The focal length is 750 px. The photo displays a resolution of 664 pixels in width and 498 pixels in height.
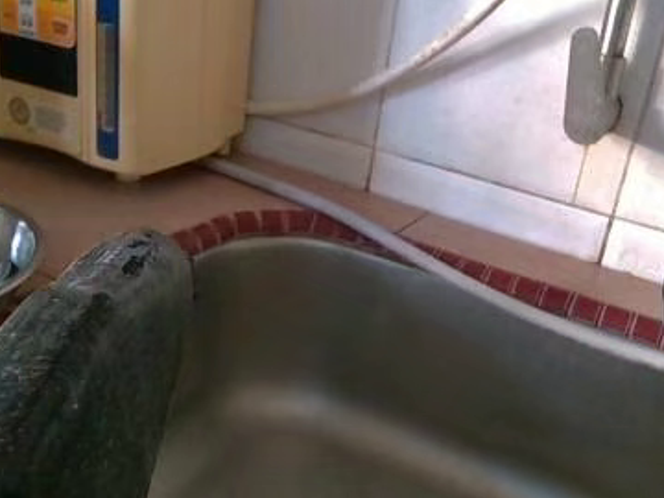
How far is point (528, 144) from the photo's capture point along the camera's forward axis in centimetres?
52.9

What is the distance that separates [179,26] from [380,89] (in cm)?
16.1

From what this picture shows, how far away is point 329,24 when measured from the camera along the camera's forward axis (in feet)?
1.901

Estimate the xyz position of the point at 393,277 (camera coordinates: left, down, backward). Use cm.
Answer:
(-4.3, 1.9, -50.5)

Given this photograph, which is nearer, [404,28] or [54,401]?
[54,401]

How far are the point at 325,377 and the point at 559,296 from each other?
0.183 m

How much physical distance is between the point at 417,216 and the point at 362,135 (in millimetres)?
82

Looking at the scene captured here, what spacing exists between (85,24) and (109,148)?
81mm

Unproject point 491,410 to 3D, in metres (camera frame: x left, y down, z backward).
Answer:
(-0.108, 0.108, -0.497)

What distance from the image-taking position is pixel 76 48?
48.7 cm

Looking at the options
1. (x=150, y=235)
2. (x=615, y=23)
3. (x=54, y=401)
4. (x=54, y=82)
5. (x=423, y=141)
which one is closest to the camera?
(x=54, y=401)

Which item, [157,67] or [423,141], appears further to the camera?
[423,141]

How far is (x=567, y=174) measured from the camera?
0.522 meters

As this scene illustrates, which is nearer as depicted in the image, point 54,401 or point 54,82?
point 54,401

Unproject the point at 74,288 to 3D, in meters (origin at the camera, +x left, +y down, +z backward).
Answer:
(0.026, 0.004, -0.077)

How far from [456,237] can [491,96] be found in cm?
10.6

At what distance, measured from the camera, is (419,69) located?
553 millimetres

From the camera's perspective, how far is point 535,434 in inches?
19.11

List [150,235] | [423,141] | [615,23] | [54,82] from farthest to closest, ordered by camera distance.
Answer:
[423,141]
[54,82]
[615,23]
[150,235]

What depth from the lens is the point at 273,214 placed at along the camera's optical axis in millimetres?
539

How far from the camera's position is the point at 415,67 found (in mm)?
539

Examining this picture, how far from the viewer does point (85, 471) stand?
6.8 cm

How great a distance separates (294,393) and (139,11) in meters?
0.288
